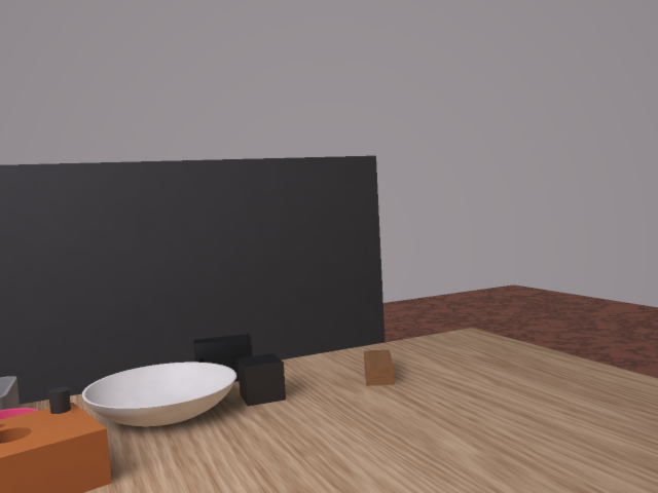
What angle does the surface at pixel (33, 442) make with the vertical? about 89°
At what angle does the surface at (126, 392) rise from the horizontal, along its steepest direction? about 38°
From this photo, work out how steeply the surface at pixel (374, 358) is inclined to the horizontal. about 0°
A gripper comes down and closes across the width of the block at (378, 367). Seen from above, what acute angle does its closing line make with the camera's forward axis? about 88°
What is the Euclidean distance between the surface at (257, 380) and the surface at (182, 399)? about 111 mm
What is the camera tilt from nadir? about 85°
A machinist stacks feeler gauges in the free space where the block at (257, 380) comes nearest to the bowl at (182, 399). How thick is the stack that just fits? about 9 mm
